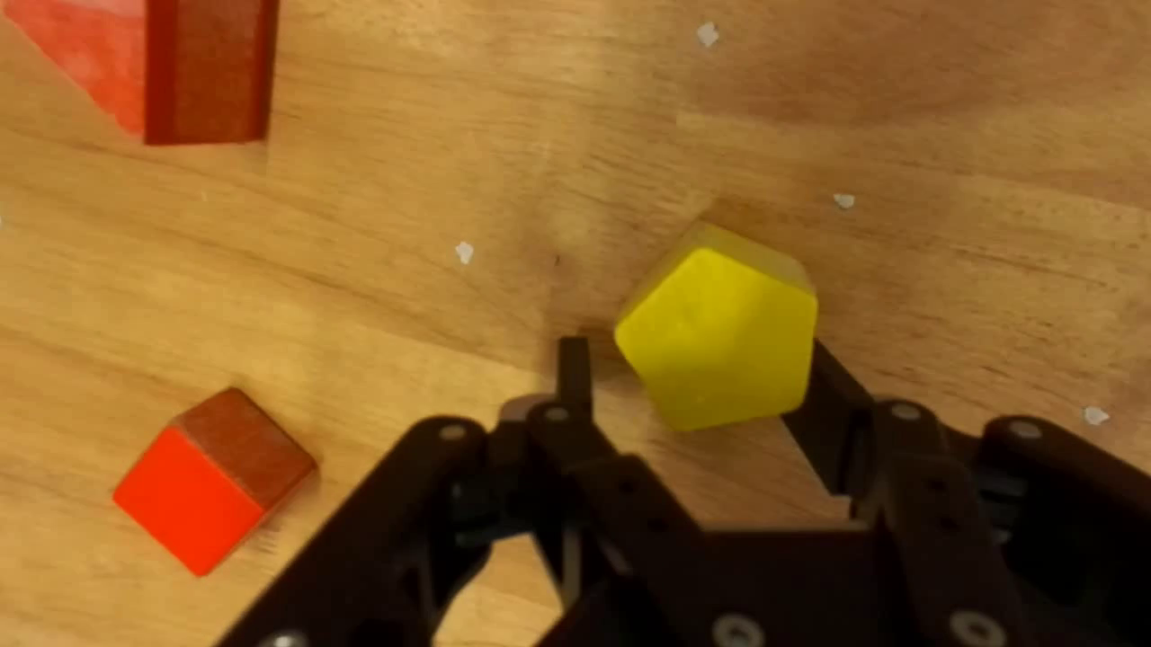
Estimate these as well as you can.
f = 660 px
[INFO] the yellow block near [717, 342]_width: 4 centimetres
[INFO] the yellow block near [717, 342] to the red wedge near [170, 72] dist: 13 centimetres
[INFO] greater camera distance (the red-orange block near [216, 486], the yellow block near [717, 342]): The red-orange block
